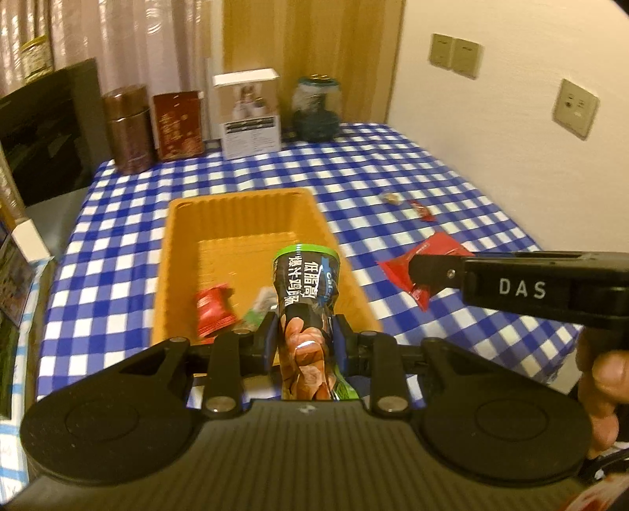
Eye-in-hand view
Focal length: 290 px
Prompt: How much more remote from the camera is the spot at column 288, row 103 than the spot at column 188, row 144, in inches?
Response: 4.7 inches

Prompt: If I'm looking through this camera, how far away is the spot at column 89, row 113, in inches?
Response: 24.6 inches

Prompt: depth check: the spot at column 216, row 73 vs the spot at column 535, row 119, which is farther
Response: the spot at column 216, row 73

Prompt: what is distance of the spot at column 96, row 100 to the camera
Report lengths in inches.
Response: 26.7 inches

